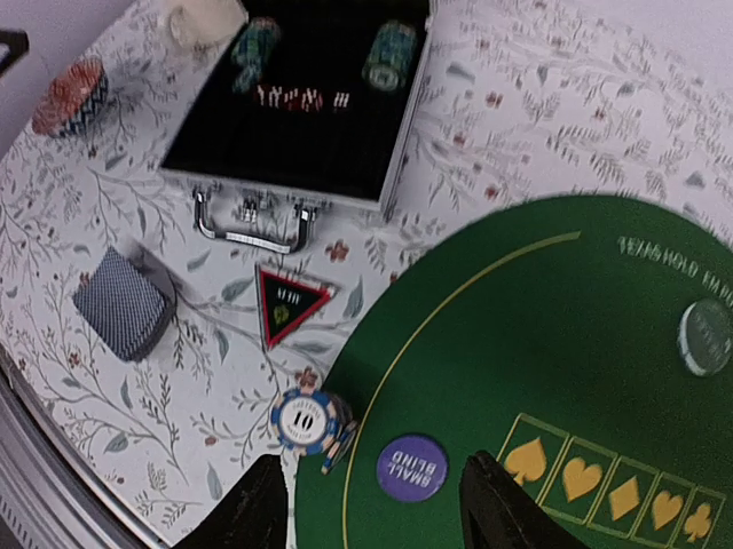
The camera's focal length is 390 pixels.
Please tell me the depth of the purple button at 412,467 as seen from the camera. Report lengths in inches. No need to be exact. 10 in
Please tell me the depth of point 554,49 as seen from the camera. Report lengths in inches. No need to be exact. 14 in
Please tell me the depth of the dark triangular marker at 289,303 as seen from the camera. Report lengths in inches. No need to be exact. 12 in
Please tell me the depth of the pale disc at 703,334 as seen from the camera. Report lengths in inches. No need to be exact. 10 in
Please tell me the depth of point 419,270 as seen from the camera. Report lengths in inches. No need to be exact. 11 in
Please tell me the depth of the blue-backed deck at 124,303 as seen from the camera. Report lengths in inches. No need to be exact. 11 in
